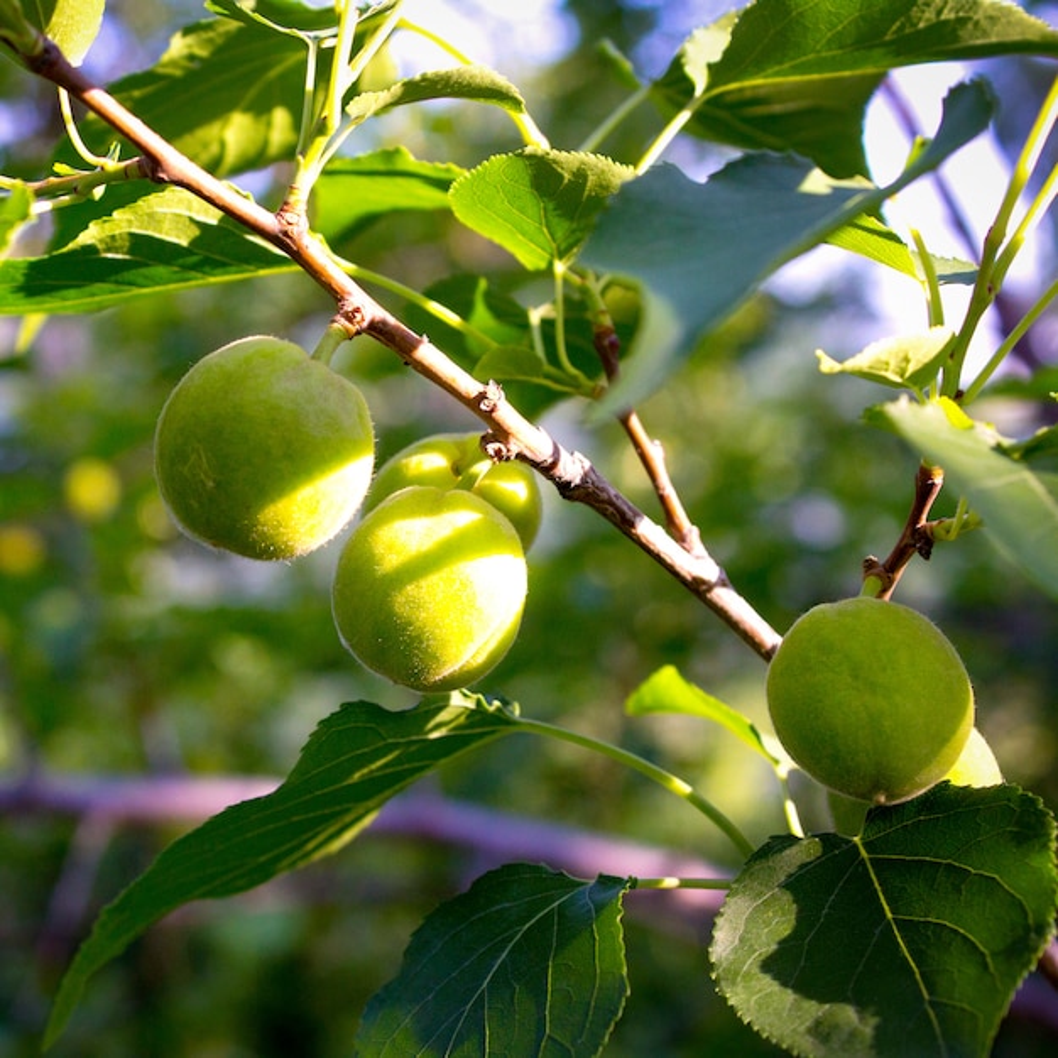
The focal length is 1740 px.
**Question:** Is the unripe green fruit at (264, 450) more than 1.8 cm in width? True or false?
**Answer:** true

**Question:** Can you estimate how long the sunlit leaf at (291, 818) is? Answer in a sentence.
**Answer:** The overall length of the sunlit leaf at (291, 818) works out to 9.0 cm.

